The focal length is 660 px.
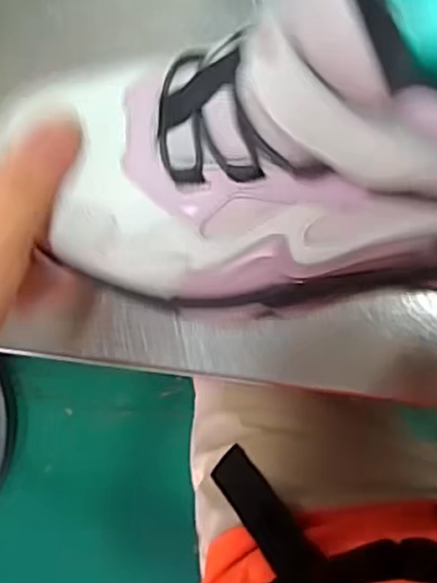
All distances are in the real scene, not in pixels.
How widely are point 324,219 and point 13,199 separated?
11.4 cm

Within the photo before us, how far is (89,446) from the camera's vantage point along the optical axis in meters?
1.178

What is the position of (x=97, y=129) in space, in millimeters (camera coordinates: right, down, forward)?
(-45, -62, 259)

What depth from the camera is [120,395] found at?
120.0 cm

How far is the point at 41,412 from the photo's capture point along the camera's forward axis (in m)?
1.235

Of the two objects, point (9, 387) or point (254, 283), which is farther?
point (9, 387)

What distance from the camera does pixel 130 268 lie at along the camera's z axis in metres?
0.271

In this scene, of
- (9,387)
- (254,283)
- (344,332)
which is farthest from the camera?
(9,387)

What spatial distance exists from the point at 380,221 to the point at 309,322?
0.099 metres

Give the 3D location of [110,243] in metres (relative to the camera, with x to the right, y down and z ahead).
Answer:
(-0.040, -0.019, 0.267)

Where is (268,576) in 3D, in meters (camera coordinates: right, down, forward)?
(0.034, 0.185, 0.440)

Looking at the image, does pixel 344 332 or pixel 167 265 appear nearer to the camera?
pixel 167 265

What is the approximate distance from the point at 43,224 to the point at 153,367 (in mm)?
110

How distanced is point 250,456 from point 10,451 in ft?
2.618

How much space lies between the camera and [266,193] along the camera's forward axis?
0.742 feet

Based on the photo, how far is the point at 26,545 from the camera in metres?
1.000

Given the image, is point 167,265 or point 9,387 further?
point 9,387

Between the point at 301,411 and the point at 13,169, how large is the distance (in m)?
0.339

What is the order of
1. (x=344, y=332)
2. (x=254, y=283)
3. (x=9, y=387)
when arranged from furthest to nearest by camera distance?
(x=9, y=387)
(x=344, y=332)
(x=254, y=283)

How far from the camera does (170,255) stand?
260 millimetres

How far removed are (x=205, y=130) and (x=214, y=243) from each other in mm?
44

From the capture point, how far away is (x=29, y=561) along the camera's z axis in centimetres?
95.8

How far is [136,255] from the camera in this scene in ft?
0.873
